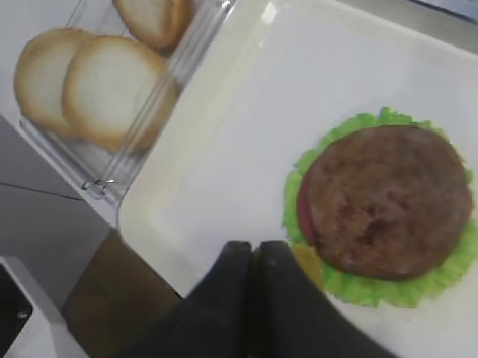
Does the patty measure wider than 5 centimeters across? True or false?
true
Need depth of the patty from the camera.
27.4 centimeters
